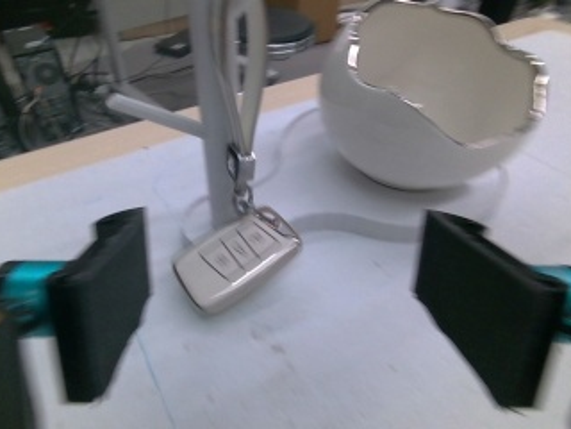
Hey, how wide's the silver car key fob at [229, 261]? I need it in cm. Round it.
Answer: 4 cm.
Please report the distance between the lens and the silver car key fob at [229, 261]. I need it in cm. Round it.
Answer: 22 cm.
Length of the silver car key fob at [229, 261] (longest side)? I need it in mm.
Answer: 72 mm.
